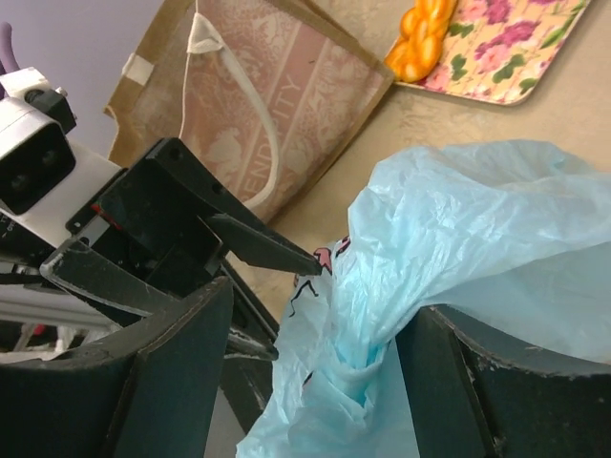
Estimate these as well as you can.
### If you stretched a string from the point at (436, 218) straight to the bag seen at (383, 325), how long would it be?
Roughly 4 cm

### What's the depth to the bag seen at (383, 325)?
Roughly 12 cm

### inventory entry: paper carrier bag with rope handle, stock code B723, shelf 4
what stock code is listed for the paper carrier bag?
the paper carrier bag's stock code is B723.

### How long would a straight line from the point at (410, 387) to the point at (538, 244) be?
Roughly 6 cm

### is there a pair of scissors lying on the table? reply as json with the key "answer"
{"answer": "no"}

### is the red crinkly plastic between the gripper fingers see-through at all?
the plastic is light blue, not red

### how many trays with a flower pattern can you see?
just one

